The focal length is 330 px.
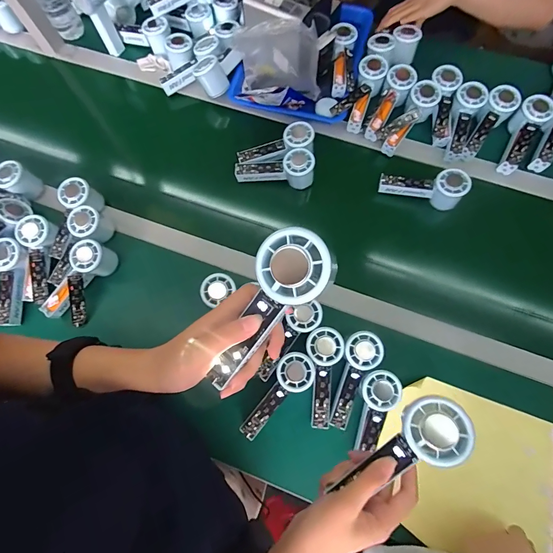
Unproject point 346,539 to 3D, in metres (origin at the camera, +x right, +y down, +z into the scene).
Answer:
(0.061, 0.229, 0.285)

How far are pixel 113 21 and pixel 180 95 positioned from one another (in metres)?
0.247

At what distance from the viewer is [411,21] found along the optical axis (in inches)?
26.87

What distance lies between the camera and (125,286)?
63.3 centimetres

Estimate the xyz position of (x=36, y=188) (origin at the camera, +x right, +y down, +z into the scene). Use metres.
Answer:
(-0.471, -0.173, 0.644)

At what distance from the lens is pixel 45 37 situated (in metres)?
0.764

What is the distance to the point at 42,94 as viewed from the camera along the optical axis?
4.392 feet

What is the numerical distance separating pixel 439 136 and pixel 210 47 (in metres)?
0.492

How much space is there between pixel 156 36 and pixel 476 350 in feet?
2.924

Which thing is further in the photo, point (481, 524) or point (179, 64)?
point (179, 64)

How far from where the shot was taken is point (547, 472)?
48.4cm

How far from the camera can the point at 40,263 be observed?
58.0 cm

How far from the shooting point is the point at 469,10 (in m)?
0.666

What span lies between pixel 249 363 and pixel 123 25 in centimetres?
86.1

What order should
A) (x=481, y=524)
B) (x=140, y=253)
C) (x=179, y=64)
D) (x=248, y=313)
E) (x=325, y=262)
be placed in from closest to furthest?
(x=325, y=262), (x=248, y=313), (x=481, y=524), (x=140, y=253), (x=179, y=64)

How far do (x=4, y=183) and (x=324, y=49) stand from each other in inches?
25.95

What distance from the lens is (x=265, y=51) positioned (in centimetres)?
62.1

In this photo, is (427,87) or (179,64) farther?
(179,64)

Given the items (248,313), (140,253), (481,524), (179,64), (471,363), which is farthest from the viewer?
(179,64)

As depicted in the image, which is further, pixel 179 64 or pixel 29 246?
pixel 179 64

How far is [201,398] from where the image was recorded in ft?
1.660

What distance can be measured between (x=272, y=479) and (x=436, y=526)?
0.246 m

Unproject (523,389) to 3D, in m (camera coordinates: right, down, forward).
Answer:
(0.400, 0.182, 0.531)
